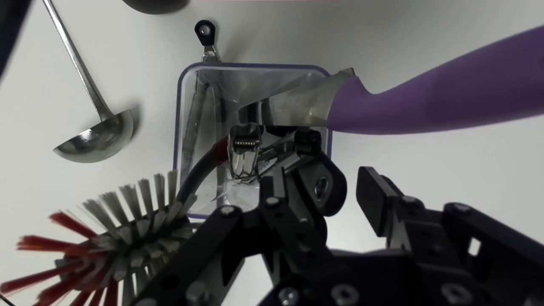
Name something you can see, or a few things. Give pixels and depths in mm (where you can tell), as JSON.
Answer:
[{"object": "brush", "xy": [128, 242]}, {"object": "clear holder", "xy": [254, 68]}, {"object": "steel ladle", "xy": [100, 139], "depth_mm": 312}, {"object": "dark handle", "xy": [333, 187], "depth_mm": 147}, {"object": "purple handle", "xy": [425, 102], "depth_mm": 114}]

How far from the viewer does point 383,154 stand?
0.349 meters

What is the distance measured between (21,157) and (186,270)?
426 millimetres

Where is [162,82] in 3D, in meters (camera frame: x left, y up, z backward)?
(0.133, 0.089, -0.369)

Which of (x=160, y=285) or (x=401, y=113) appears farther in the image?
(x=401, y=113)

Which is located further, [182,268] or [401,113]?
[401,113]

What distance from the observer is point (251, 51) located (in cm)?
36.1

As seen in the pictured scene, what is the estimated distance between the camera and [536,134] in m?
0.335

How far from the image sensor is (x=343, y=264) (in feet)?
0.279

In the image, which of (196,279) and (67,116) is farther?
(67,116)

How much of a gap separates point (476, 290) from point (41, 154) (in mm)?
470

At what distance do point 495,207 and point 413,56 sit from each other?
201 mm

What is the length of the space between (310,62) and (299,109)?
170 mm

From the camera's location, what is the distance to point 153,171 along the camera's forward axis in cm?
37.2

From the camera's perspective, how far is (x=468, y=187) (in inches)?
13.44

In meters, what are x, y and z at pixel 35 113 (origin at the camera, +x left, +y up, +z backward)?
(0.306, 0.051, -0.384)

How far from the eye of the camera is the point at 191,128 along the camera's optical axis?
1.188 ft

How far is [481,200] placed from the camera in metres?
0.340
